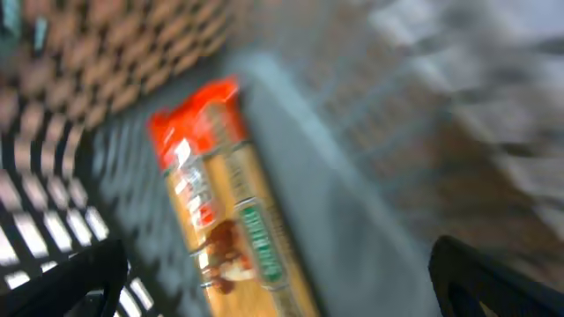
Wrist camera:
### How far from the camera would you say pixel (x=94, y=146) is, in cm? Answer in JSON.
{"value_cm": 25.9}

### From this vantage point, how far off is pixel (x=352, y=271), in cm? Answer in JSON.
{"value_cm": 24.4}

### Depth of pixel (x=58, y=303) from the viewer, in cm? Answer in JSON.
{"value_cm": 6.5}

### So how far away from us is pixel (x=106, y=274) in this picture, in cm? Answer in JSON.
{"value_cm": 8.3}

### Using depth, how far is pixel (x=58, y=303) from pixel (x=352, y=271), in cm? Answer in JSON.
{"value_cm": 22.2}

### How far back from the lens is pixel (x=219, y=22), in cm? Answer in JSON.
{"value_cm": 23.0}

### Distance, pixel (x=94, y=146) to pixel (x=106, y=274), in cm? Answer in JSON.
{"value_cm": 21.6}

